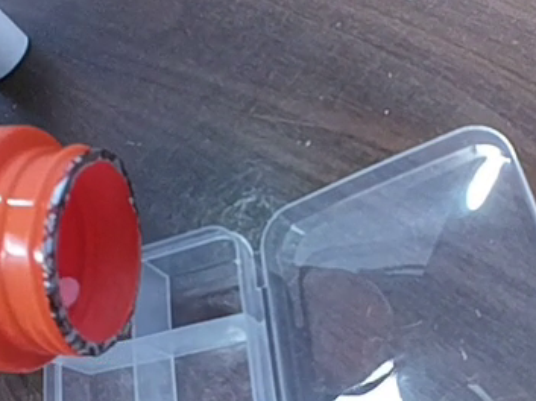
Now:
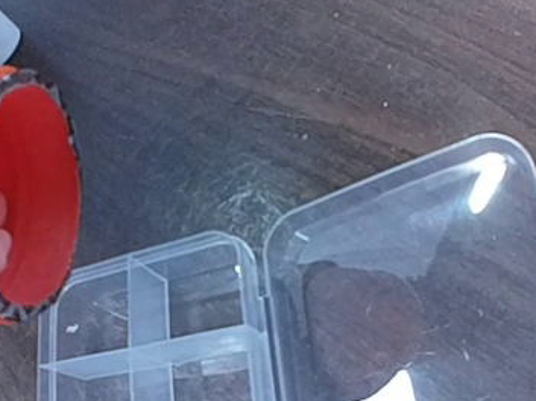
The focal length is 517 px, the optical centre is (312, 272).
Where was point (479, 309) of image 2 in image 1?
[476, 310]
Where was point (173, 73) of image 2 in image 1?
[180, 81]
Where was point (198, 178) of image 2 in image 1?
[204, 183]
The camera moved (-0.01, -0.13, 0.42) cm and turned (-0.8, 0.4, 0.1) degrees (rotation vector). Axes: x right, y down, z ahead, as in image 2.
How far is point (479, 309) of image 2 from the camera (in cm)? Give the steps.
Match in image 1: (476, 310)
Lens distortion: too large to triangulate
Estimated depth ≈ 11.9 cm
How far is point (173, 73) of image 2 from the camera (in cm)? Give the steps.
Match in image 1: (180, 81)
Lens distortion: too large to triangulate
Estimated depth ≈ 17.5 cm
